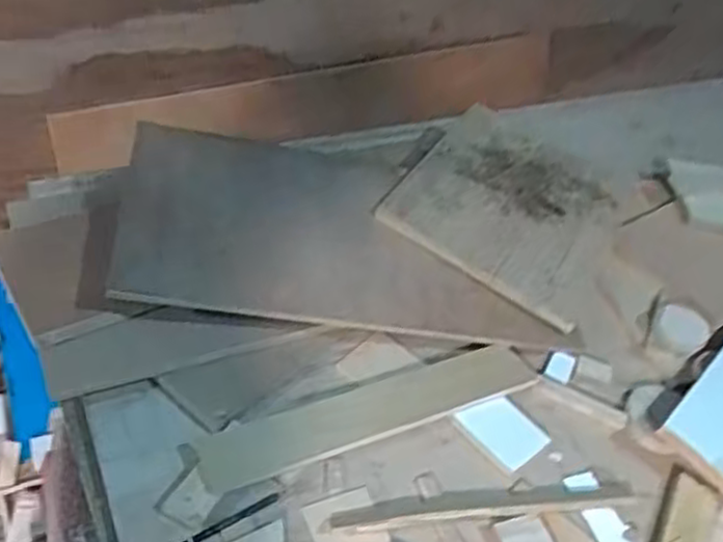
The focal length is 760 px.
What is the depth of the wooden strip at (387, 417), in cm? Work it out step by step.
Opposite edges: (200, 471), (520, 359)
Actual size ≈ 35.9 cm
Apparent size = √((520 - 200)² + (471 - 359)²) = 339 px
Distance = focal length · actual size / apparent size = 760 · 35.9 / 339 = 80.5 cm
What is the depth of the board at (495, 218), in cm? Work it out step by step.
Opposite edges: (378, 204), (575, 326)
Actual size ≈ 31.1 cm
Apparent size = √((575 - 378)² + (326 - 204)²) = 232 px
Distance = focal length · actual size / apparent size = 760 · 31.1 / 232 = 101.9 cm
